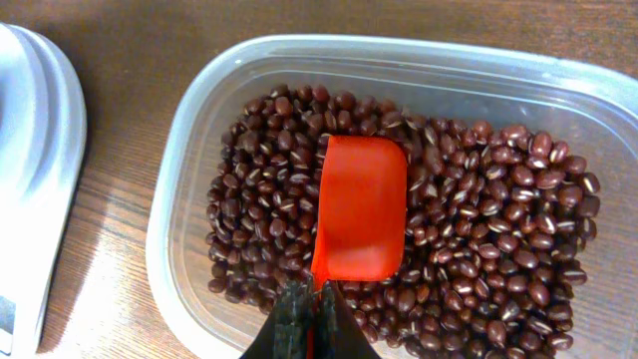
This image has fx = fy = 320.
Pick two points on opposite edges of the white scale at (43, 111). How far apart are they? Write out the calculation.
Actual span ≈ 19.6 cm
Opposite edges: (43, 37), (43, 318)
Span in the image = 318 − 37 = 281 px
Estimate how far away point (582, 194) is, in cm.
10.8
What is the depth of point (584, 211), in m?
0.107
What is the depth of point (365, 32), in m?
0.182
